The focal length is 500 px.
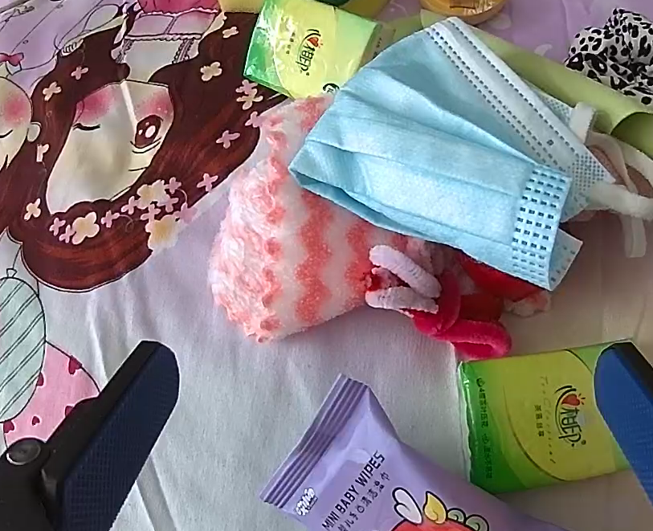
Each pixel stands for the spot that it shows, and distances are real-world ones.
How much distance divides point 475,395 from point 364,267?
0.188 feet

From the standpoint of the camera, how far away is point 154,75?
0.255 m

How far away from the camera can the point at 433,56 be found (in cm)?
15.4

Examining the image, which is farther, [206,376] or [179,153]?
[179,153]

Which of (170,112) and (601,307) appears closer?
(601,307)

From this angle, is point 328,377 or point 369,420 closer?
point 369,420

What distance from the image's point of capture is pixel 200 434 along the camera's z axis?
18.1cm

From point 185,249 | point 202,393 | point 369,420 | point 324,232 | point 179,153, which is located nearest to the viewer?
point 369,420

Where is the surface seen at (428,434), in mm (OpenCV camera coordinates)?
(35, 62, 170)

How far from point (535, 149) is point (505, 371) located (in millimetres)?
72

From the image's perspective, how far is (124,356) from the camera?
0.197 meters

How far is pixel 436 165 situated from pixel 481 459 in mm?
93

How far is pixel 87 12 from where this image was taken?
286 millimetres

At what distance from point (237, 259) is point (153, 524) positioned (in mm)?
114

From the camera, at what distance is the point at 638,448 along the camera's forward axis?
80mm

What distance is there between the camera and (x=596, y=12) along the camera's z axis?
235 millimetres

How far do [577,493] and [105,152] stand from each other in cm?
26.8

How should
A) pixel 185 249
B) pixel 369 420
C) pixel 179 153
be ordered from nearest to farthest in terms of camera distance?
pixel 369 420 < pixel 185 249 < pixel 179 153

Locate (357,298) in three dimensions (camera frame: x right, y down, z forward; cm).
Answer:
(1.1, 1.2, 17.4)

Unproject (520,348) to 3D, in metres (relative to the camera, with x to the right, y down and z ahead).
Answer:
(0.072, 0.033, 0.175)

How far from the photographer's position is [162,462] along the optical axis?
0.179 metres

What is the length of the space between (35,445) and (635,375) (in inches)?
4.54

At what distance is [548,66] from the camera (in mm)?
155
